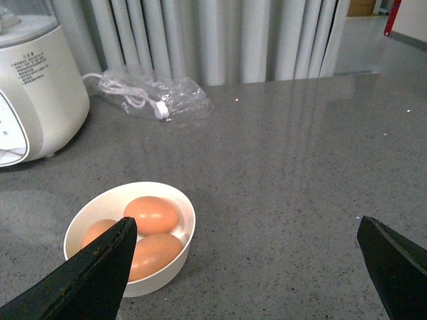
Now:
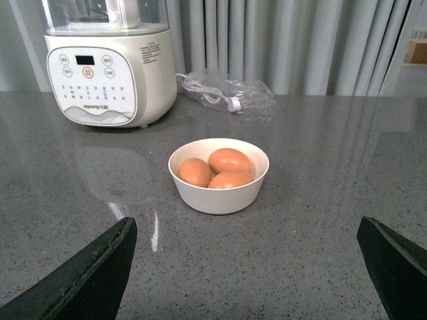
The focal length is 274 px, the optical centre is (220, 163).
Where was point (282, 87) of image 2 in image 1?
[216, 77]
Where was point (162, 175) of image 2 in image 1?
hidden
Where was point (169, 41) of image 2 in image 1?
[62, 41]
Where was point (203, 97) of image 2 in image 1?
[124, 101]
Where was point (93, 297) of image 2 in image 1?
on the gripper
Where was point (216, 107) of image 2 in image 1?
[141, 114]
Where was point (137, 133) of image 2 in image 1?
[40, 169]
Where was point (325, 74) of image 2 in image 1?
[262, 58]
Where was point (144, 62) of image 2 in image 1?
[25, 81]
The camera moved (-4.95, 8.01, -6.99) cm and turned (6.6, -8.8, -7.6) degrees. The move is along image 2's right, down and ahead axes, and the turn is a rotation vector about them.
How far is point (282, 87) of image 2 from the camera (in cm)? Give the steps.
In image 1: (216, 77)
Lens distortion: small
Without the rotation = (216, 77) rotated by (-6.6, 8.8, 7.6) degrees = (267, 113)
Parallax in y = 113 − 87 = 26 px
Pixels from centre = 113 − 163 = -50 px
Depth = (focal length × move down − pixels from centre × move ahead) ÷ parallax = (274 × 8.01 − (-50) × (-6.99)) ÷ 26 = (2194.74 − 349.5) ÷ 26 = 1845.24 ÷ 26 = 71.0 cm
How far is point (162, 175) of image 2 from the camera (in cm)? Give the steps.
In image 1: hidden, so can't triangulate
Depth by eye ≈ 38.2 cm
